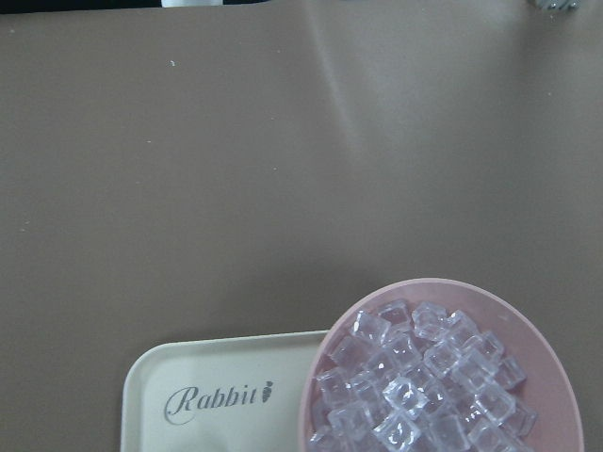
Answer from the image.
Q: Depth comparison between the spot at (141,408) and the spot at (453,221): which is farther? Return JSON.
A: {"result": "spot at (453,221)"}
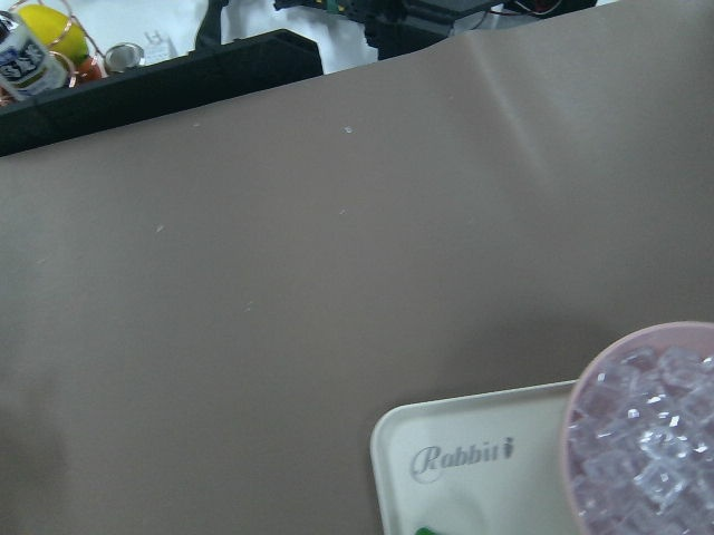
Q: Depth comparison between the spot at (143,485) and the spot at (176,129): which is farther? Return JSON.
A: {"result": "spot at (176,129)"}
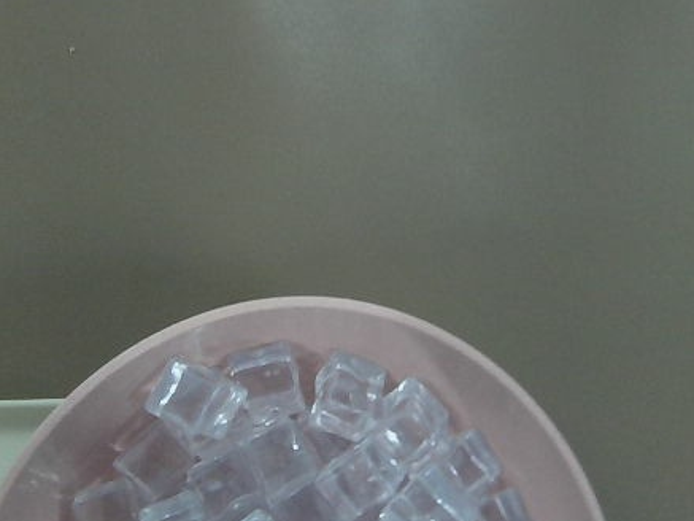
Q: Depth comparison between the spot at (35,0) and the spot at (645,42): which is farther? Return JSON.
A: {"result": "spot at (645,42)"}
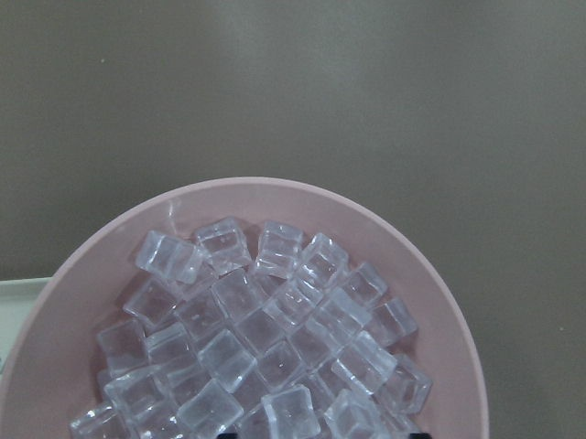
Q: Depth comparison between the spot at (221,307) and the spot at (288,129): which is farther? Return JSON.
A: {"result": "spot at (288,129)"}
